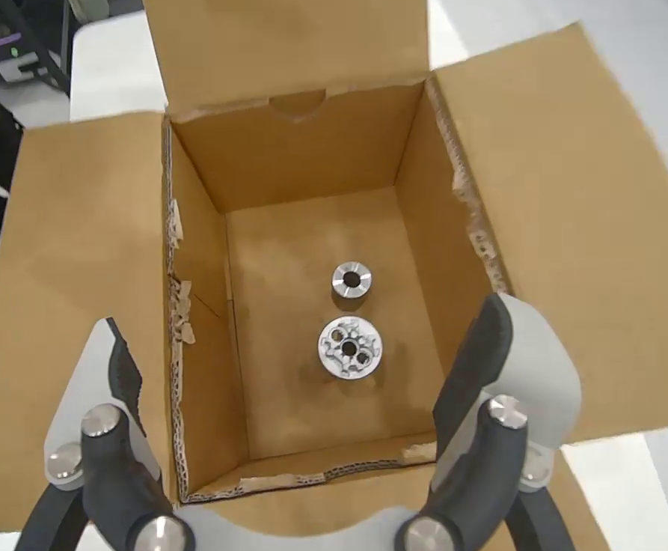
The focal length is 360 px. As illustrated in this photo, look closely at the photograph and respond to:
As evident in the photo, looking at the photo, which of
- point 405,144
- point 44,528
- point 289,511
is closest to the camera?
point 44,528

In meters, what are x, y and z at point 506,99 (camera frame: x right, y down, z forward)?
(0.133, -0.133, 0.284)

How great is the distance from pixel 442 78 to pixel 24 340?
36.8 cm

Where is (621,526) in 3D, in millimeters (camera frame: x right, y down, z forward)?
(276, 241, 338)

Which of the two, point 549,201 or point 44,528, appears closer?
point 44,528

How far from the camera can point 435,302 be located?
369 mm

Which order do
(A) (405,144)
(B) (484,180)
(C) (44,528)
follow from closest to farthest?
(C) (44,528)
(B) (484,180)
(A) (405,144)

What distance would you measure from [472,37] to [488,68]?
138.7cm

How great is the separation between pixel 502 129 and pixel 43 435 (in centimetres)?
37.4

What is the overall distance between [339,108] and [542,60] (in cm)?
16.8

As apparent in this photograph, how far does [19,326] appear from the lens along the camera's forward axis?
0.229 meters

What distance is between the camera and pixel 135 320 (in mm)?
233

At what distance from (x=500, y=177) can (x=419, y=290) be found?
171 millimetres

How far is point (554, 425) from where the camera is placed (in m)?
0.080

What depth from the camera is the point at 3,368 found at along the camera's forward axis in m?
0.219

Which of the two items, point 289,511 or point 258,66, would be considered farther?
point 258,66

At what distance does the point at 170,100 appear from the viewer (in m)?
0.299

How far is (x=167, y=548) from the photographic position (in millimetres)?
58

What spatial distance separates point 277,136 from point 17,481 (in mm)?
323

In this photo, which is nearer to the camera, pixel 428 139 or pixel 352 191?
pixel 428 139

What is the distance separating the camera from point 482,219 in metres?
0.262

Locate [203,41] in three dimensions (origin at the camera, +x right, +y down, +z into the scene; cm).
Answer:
(-10.6, -18.8, 28.7)

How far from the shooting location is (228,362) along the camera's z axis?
35.6cm
